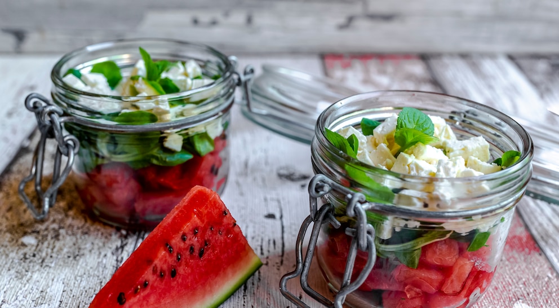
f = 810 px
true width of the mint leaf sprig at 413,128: 0.7 in
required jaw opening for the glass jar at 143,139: 3.8 in
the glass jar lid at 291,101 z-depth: 18.9 in
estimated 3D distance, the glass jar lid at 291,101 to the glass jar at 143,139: 4.9 in
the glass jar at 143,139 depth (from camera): 15.0 in
